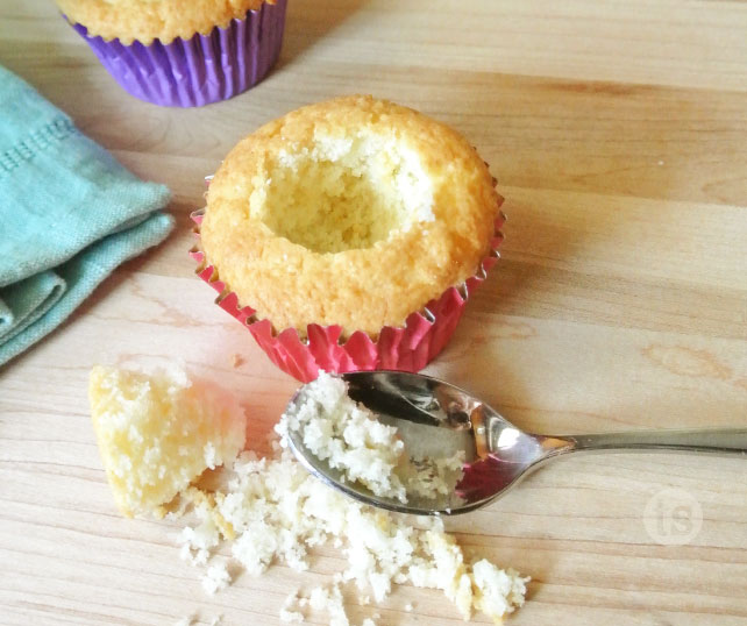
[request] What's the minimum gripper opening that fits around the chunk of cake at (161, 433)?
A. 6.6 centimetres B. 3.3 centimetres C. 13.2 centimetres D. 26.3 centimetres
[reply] B
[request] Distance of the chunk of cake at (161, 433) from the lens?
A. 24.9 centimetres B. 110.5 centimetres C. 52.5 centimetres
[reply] A
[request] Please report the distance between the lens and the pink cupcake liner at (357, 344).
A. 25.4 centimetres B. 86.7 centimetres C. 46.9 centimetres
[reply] A
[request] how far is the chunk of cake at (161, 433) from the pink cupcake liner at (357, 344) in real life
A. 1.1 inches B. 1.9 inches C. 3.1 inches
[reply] B
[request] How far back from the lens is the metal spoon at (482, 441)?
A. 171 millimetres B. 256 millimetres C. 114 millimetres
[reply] B
